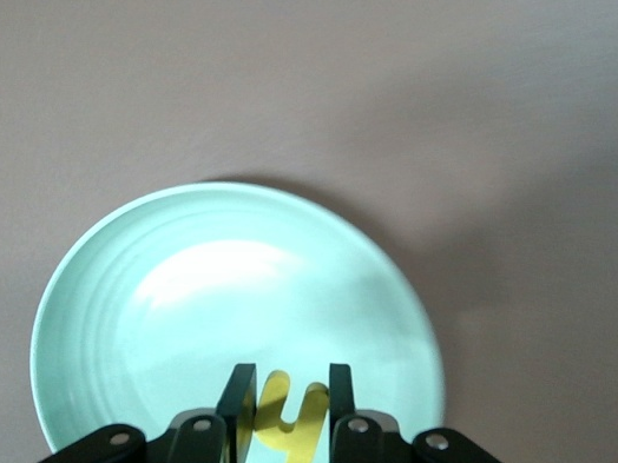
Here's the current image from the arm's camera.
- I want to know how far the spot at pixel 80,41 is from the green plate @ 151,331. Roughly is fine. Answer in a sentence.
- The estimated distance from the green plate @ 151,331 to the spot at pixel 80,41 is 15 cm.
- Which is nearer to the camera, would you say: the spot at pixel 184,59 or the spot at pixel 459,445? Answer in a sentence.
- Of the spot at pixel 184,59 and the spot at pixel 459,445, the lower depth value goes to the spot at pixel 459,445.
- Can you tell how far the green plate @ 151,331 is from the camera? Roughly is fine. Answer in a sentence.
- In camera coordinates, the green plate @ 151,331 has a depth of 24 cm.
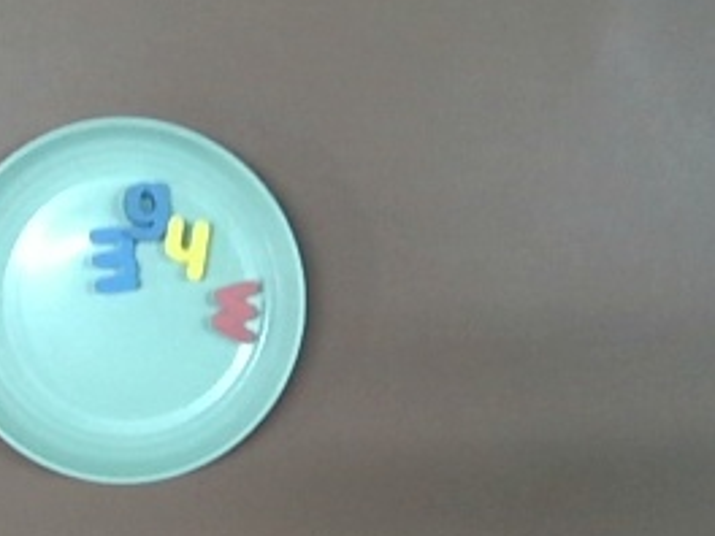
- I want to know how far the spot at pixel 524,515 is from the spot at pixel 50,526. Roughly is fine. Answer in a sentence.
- The estimated distance from the spot at pixel 50,526 to the spot at pixel 524,515 is 27 cm.
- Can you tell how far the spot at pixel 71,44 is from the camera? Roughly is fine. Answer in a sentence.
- In camera coordinates, the spot at pixel 71,44 has a depth of 58 cm.
